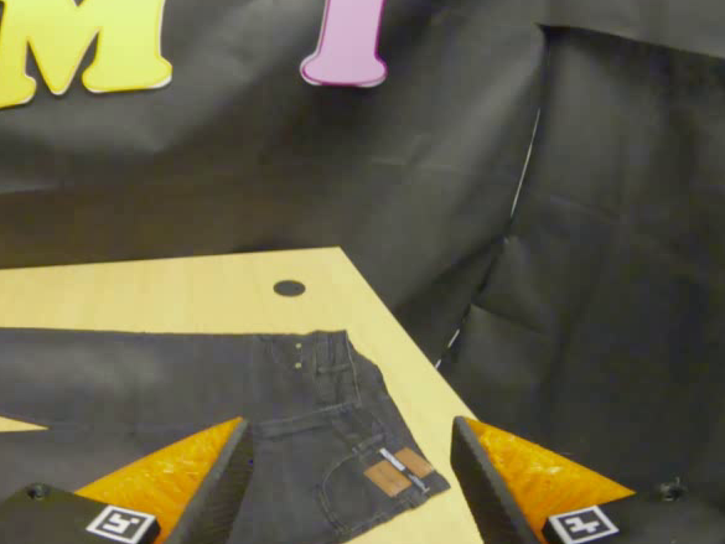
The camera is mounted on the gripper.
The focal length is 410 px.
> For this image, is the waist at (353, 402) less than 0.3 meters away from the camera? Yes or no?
No
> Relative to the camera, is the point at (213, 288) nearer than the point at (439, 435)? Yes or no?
No
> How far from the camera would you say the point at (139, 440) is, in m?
Its depth is about 0.320 meters.
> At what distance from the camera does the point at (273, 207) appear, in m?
The depth is 0.723 meters.
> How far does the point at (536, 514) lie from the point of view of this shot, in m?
Roughly 0.074 meters.
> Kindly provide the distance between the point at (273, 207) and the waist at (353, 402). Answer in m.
It's about 0.453 meters.
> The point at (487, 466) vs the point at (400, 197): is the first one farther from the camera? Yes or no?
No
